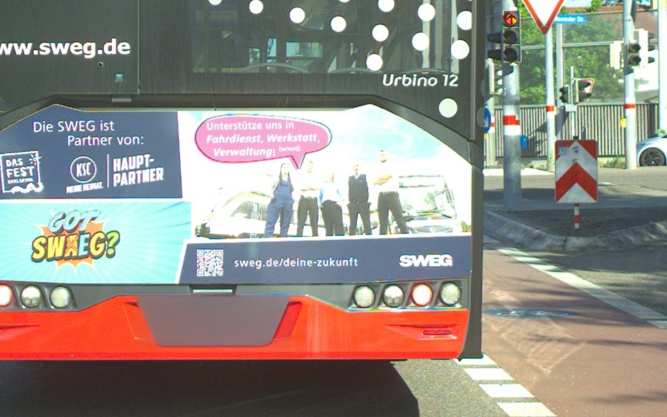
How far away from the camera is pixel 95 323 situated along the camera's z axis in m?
9.06

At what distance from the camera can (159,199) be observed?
904cm

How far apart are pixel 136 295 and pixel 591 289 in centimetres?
946

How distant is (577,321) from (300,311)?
647 centimetres

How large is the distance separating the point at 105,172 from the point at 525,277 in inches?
419

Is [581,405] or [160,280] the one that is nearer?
[160,280]

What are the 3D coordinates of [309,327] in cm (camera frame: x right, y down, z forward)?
(-11, 55, 914)

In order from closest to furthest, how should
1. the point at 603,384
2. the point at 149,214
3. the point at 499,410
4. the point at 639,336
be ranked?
the point at 149,214, the point at 499,410, the point at 603,384, the point at 639,336

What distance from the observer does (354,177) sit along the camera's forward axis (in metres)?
9.06

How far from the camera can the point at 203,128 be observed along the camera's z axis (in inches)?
355

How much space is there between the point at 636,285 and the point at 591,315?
9.79ft

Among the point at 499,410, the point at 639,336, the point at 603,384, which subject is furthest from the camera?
the point at 639,336

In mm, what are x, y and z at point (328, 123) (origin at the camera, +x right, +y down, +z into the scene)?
(-22, -391, 9067)

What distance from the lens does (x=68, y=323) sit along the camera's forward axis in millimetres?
9060

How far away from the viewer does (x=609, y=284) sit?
18542 mm

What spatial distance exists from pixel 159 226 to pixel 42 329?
0.72 m

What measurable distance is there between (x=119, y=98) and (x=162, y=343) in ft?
3.74

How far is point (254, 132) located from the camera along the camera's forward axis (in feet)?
30.2

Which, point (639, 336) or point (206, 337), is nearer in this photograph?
point (206, 337)

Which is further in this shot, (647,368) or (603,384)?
(647,368)

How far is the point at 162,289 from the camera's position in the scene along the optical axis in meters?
9.05

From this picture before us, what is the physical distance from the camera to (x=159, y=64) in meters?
9.01

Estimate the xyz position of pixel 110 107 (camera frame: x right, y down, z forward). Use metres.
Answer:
(-1.03, -0.46, 9.08)
